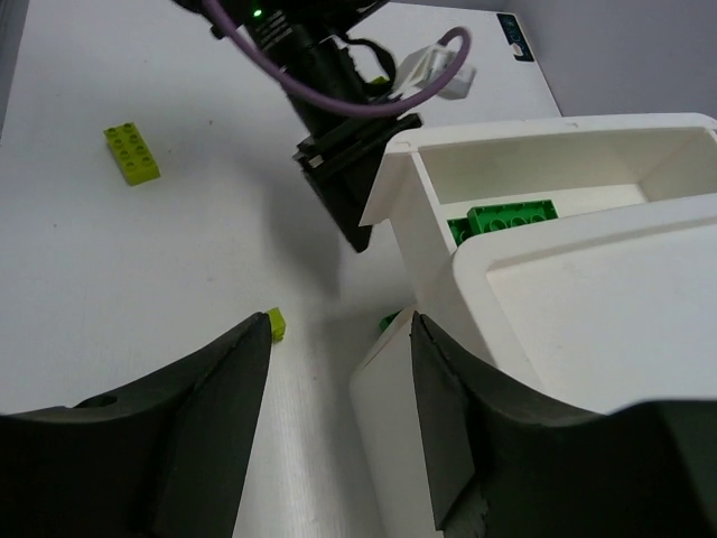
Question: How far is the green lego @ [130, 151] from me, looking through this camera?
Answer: 0.451 m

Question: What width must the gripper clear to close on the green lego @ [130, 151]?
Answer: 0.032 m

